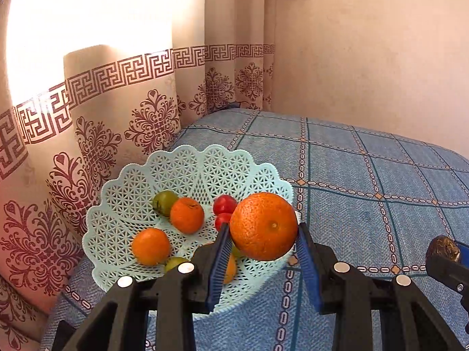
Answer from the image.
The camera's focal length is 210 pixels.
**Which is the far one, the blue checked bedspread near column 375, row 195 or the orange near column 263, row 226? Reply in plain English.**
the blue checked bedspread

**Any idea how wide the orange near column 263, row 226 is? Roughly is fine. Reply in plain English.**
Something like 4 cm.

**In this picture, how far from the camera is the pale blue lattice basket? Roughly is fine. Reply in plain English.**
Roughly 27 cm.

